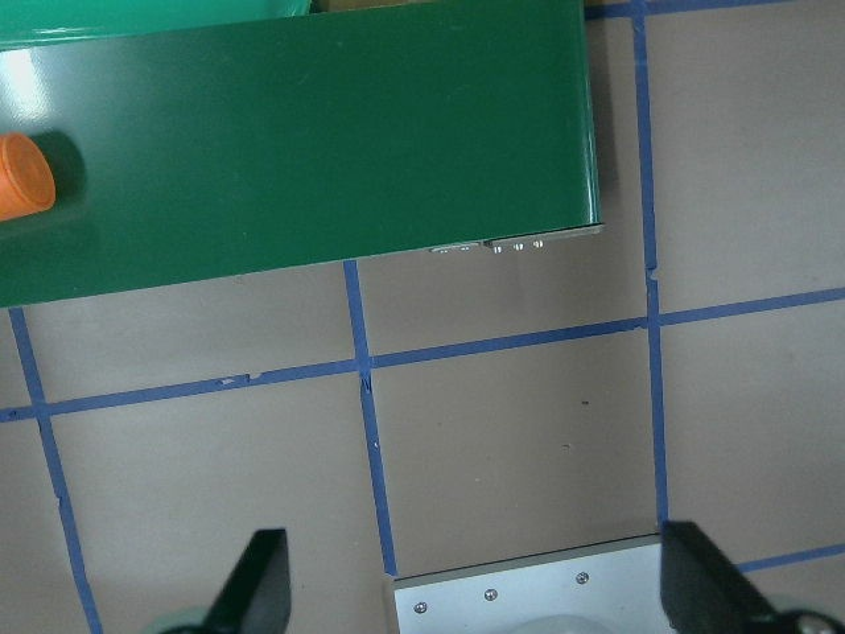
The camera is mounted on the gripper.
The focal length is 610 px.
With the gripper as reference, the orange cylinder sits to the left.
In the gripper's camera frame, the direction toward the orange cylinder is up.
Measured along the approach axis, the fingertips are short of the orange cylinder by 0.200 metres.
